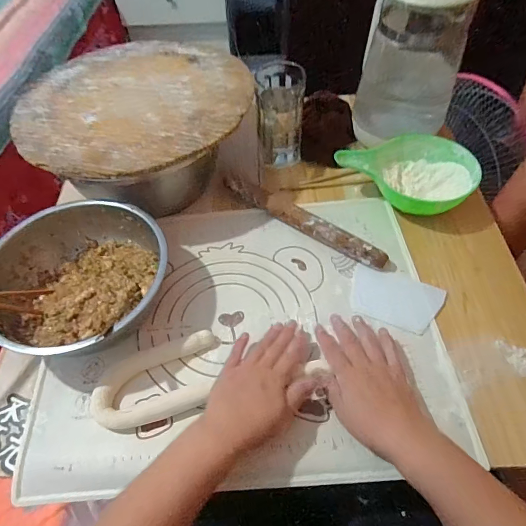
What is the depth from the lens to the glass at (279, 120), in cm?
60.9
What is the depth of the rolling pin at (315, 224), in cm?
56.8
